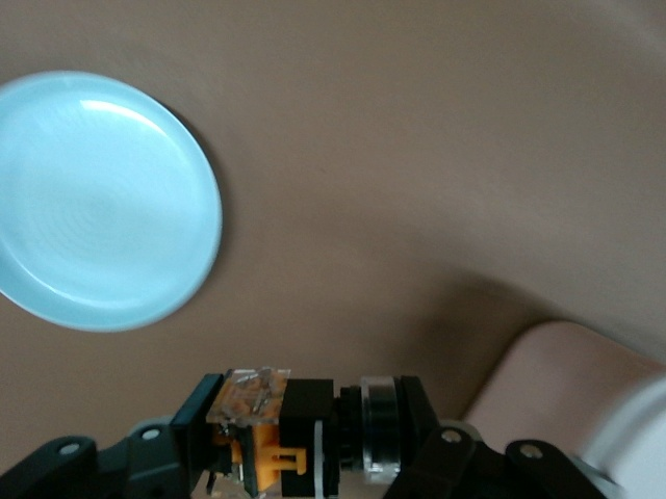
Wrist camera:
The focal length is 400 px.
**Which one is closer up, the orange switch at <265, 457> or the blue plate at <105, 197>?**
orange switch

**Between the point at <578, 145> and the point at <326, 383>, which is further from where the shot was taken?**
point at <578, 145>

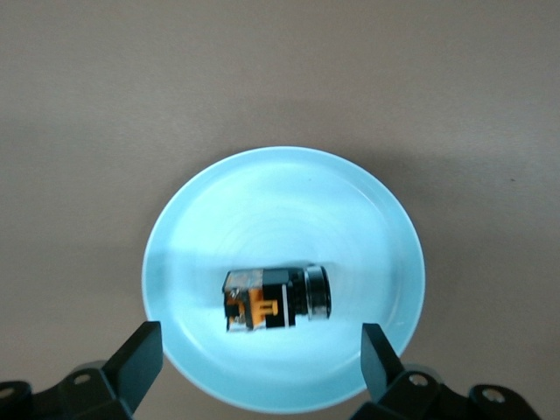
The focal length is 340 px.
**Between the point at <34, 73> and the point at <521, 309>, which is further from where the shot was taken?**
point at <521, 309>

